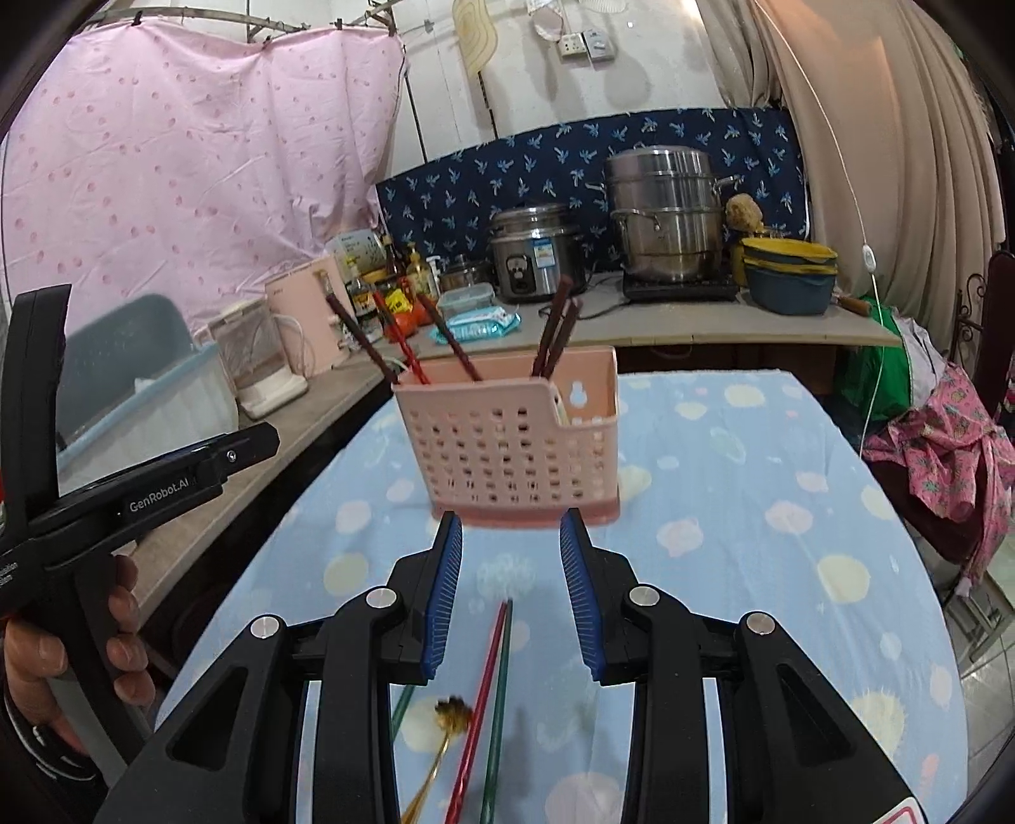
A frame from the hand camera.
narrower than 7.3 cm, the pink utensil holder located at 508,444? Write 1 for yes and 0 for no.

0

Say which is nearer to the lens: the gold spoon located at 450,726 or the pink utensil holder located at 508,444.

gold spoon

what is distance of the green chopstick located at 502,691 to the camera
[cm]

22.2

Find the real distance, not the image one, between the gold spoon located at 450,726 and the green chopstick located at 502,691. [cm]

4.4

